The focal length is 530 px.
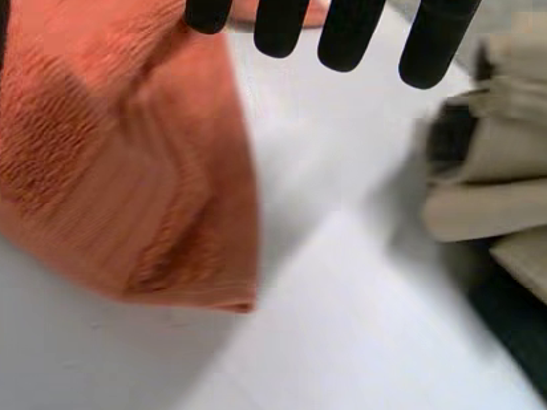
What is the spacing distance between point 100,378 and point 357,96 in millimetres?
265

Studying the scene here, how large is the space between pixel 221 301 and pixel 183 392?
0.030 m

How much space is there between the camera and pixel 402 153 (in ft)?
1.088

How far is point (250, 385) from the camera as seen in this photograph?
6.42 inches

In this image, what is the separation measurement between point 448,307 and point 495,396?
0.040m

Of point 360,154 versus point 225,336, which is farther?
point 360,154

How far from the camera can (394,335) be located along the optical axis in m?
0.219

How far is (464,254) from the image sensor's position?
0.967 feet

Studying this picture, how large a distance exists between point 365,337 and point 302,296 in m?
0.031

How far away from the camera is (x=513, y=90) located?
0.185 meters

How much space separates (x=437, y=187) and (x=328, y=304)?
72mm

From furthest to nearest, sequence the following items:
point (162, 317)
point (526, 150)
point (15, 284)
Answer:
1. point (526, 150)
2. point (162, 317)
3. point (15, 284)

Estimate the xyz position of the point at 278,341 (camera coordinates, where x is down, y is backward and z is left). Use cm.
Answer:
(4.6, -18.0, -0.1)

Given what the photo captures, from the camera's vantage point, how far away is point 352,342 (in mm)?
201

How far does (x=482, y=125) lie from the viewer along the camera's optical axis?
202mm

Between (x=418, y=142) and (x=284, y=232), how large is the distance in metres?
0.174

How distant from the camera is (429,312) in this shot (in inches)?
9.59

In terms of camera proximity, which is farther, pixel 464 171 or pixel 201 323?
pixel 464 171

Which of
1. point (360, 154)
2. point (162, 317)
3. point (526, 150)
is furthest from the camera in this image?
point (360, 154)

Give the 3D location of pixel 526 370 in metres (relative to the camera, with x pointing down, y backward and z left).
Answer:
(0.075, -0.256, -0.114)

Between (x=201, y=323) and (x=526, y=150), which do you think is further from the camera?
(x=526, y=150)

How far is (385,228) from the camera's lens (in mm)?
265

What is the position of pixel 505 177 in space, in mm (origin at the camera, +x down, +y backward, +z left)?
(-11, -211, -88)
